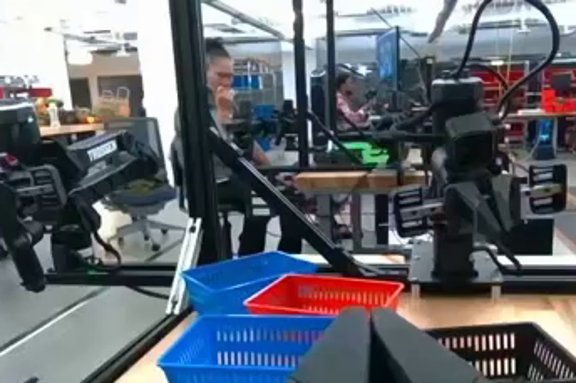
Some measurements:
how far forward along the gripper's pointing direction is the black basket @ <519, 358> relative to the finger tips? 33.7 centimetres
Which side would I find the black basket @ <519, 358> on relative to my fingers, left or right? right
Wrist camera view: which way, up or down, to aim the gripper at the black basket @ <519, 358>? down
